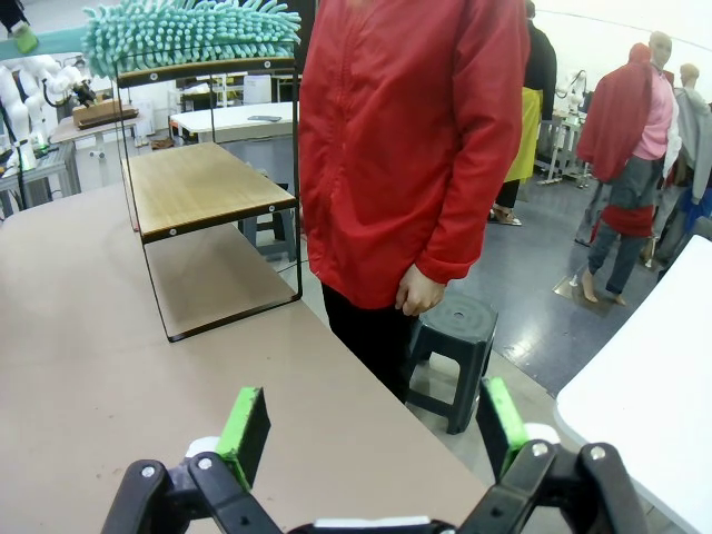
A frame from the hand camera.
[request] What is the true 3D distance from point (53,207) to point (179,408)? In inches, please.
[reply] 34.8 in
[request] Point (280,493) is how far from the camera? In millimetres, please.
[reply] 335 mm
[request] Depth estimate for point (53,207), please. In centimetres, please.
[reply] 89.0 cm
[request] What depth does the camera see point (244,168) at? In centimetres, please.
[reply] 62.3 cm
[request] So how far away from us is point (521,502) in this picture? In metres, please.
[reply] 0.073 m
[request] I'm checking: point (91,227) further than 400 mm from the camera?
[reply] yep
